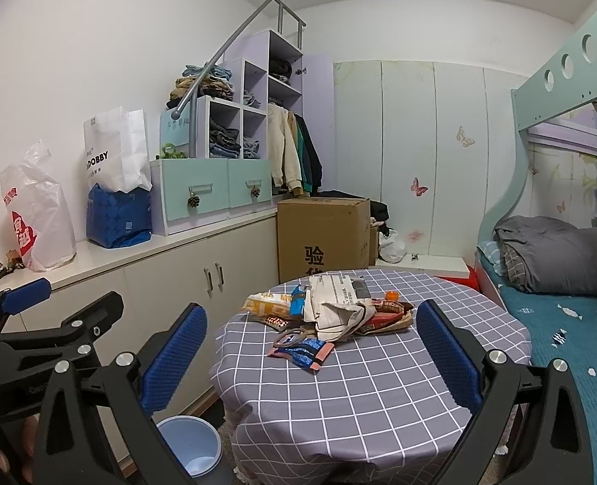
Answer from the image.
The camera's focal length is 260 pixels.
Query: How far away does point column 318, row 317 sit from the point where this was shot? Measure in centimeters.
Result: Depth: 43 centimeters.
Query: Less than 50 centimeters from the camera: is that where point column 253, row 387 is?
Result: Yes.
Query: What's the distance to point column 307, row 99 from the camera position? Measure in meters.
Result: Point column 307, row 99 sits about 1.80 meters away.
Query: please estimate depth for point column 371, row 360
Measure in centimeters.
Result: That's 36 centimeters.
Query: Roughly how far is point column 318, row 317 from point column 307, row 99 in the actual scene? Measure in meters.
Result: 1.85 meters
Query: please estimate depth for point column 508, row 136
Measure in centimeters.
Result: Somewhere near 129 centimeters.
